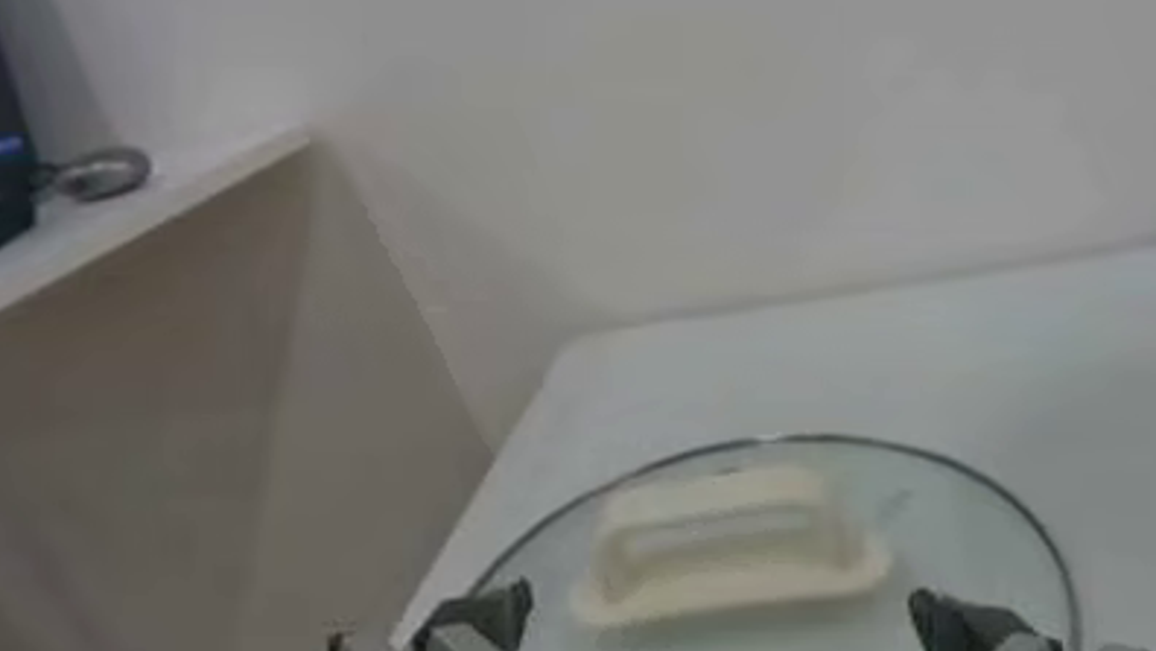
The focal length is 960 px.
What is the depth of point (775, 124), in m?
0.678
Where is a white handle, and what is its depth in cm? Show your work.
Pixel: (728, 544)
Edge pixels: (591, 560), (868, 522)
Apparent size = sqrt((868 - 591)^2 + (560 - 522)^2) = 280 px
Real size ≈ 11.8 cm
Depth = focal length * real size / apparent size = 960 * 11.8 / 280 = 40.5 cm
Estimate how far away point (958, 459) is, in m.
0.494
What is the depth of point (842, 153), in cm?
67.9
